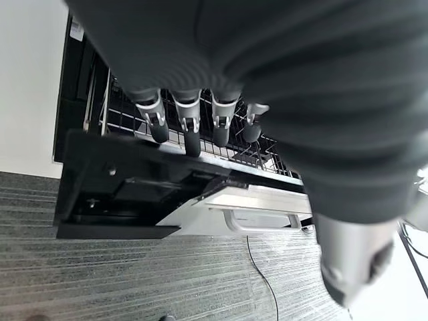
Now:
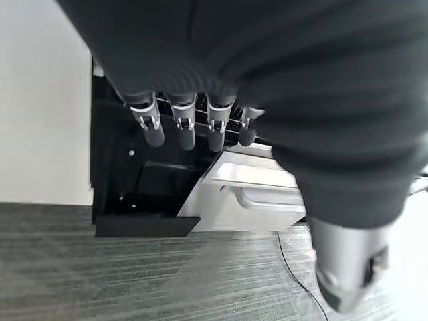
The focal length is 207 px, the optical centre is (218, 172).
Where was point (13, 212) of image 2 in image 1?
out of view
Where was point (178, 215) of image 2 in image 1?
[157, 225]
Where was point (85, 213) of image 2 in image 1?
[47, 186]
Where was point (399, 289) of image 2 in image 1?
hidden
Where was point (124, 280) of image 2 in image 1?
[86, 263]
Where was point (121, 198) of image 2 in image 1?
[91, 206]
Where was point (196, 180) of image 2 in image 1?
[184, 201]
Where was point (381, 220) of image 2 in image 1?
on the gripper
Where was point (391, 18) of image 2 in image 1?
on the gripper
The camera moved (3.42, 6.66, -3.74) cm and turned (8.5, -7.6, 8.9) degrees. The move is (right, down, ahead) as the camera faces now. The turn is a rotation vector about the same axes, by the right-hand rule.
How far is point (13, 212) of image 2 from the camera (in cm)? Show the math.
Same point in image 1: out of view, so can't triangulate
Estimated depth ≈ 55.7 cm
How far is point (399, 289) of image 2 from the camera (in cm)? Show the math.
Same point in image 1: hidden, so can't triangulate
Estimated depth ≈ 108.0 cm
